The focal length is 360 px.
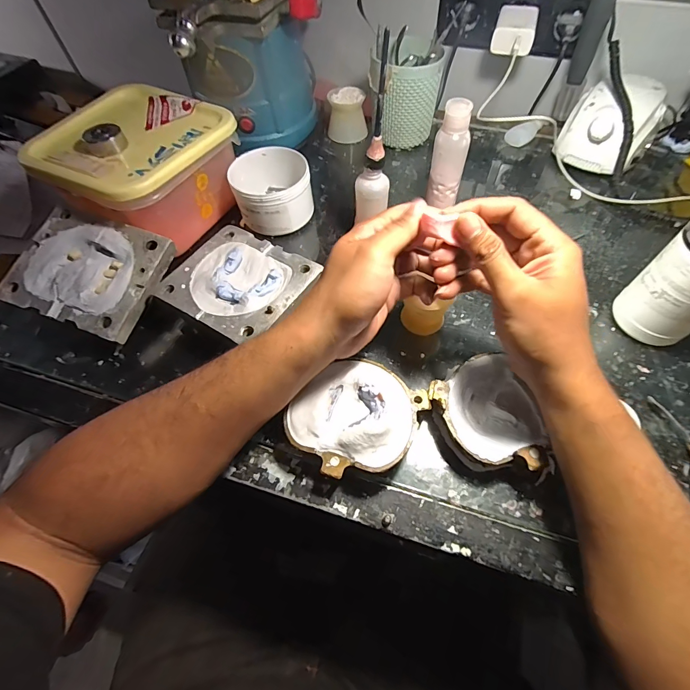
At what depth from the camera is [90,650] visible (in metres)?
0.89

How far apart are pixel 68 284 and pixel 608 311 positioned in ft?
1.77

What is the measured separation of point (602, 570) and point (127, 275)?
1.465 ft

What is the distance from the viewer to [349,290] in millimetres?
240

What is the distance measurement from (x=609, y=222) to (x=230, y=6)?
0.51 metres

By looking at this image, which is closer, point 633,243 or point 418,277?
point 418,277

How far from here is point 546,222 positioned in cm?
22.8

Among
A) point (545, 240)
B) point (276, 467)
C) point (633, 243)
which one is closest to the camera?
point (545, 240)

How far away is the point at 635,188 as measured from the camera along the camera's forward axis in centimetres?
47.2

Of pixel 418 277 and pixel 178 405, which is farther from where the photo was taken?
pixel 418 277

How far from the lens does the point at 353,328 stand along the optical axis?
0.25 meters

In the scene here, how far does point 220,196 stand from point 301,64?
216 millimetres

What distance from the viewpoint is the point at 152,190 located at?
345mm

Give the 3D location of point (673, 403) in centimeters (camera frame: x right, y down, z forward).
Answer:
(29.9, 5.4, 31.5)

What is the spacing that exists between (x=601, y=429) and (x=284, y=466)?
0.761 feet

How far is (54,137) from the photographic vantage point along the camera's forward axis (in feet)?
1.30

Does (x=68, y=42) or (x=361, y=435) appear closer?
(x=361, y=435)

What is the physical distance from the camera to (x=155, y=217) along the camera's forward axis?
0.38 m

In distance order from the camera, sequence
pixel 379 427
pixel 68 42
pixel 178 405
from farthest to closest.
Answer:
pixel 68 42 > pixel 379 427 > pixel 178 405

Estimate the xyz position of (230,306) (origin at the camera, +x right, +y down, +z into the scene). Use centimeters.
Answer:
(-10.7, -3.7, 34.5)

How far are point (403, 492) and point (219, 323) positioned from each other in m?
0.22

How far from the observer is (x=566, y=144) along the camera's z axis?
0.48 meters

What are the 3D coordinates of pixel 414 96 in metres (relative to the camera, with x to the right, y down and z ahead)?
(0.094, -0.331, 0.469)
